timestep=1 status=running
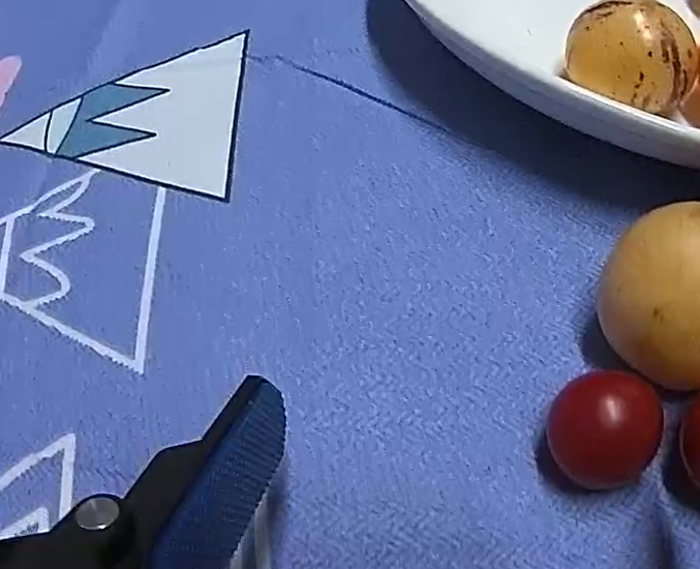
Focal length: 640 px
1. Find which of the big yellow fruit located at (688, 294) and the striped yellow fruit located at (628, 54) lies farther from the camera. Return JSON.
{"answer": "striped yellow fruit"}
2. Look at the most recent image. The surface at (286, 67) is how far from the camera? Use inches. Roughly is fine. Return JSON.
{"answer_in": 9}
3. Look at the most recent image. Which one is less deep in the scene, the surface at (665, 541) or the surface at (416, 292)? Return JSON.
{"answer": "surface at (665, 541)"}
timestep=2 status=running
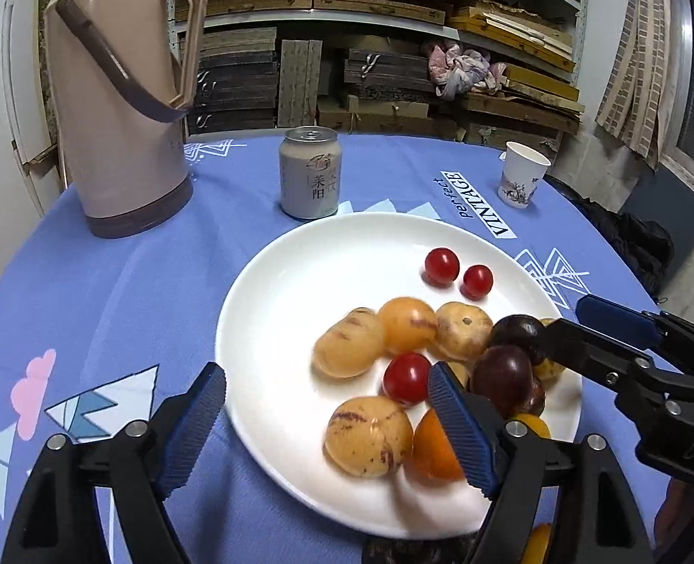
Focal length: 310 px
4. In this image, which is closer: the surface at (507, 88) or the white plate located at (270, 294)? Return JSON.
{"answer": "white plate located at (270, 294)"}
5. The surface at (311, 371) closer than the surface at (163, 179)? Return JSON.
{"answer": true}
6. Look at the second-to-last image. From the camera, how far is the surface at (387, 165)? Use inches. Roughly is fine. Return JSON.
{"answer_in": 8}
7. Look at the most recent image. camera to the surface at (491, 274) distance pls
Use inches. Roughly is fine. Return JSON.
{"answer_in": 10}
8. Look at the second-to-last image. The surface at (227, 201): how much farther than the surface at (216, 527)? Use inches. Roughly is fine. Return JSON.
{"answer_in": 4}
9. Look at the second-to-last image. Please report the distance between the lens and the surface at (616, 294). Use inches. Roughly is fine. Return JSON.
{"answer_in": 5}
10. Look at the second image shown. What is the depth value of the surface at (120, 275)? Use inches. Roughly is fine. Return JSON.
{"answer_in": 10}
